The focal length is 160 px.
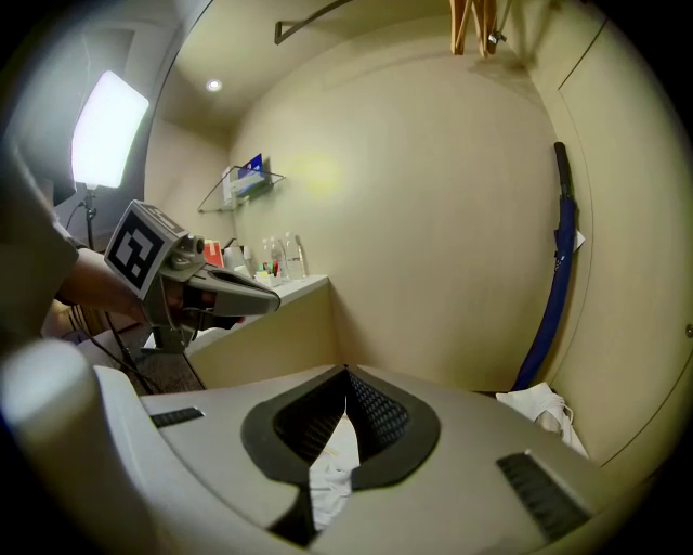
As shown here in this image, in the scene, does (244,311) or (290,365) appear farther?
(290,365)

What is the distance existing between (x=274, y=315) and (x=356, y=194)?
497mm

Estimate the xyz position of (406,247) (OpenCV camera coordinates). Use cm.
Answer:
(19.7, -10.8, 52.3)

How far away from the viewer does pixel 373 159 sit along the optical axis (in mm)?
487

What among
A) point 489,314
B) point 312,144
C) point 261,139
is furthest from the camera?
point 261,139

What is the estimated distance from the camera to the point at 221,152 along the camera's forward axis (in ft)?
2.615

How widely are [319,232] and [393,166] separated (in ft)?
1.239

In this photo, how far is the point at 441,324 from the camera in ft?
1.737

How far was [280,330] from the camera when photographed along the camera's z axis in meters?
0.491

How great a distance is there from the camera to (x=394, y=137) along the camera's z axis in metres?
0.430

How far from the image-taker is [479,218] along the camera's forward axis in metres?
0.388

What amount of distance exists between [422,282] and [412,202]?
266 mm

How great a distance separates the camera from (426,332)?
22.28 inches

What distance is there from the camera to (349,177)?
54.5 centimetres

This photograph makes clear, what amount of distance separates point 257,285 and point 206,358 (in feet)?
0.924

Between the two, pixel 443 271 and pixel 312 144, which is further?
pixel 312 144

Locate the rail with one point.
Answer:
[309, 21]

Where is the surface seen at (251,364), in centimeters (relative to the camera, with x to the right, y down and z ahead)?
(-26.7, 23.6, 39.0)
